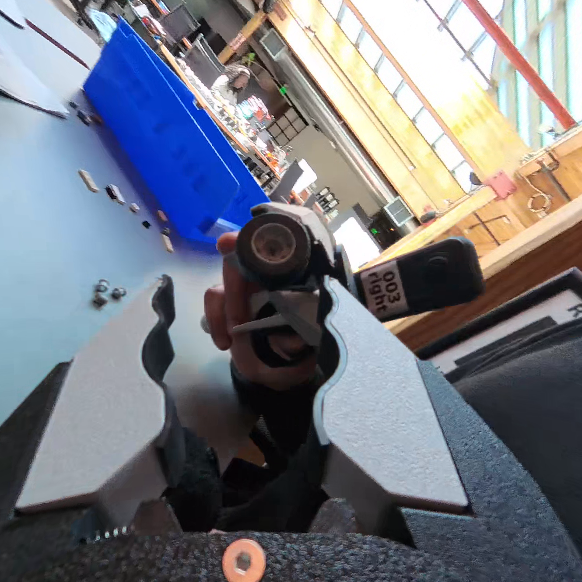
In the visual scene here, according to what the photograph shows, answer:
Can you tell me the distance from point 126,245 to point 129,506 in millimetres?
303

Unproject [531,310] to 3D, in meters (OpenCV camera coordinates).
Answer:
(0.378, 0.036, 0.613)

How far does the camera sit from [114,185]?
382mm

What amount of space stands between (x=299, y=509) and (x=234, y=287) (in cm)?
14.4

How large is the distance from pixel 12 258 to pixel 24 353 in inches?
2.68

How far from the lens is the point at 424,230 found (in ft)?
17.27

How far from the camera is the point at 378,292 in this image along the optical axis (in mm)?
283

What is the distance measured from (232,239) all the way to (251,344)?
0.299 ft

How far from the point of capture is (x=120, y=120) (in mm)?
474

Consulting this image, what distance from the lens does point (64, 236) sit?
0.25 metres

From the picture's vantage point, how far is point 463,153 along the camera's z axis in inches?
201.12

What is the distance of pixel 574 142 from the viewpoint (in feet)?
13.15

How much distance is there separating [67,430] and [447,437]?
0.08 metres

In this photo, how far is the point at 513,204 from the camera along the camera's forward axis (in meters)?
4.89

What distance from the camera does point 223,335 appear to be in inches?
10.26

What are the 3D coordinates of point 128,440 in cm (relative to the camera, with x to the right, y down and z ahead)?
(-3.3, 3.0, 6.5)

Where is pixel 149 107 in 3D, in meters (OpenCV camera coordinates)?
(-0.187, -0.235, 0.457)
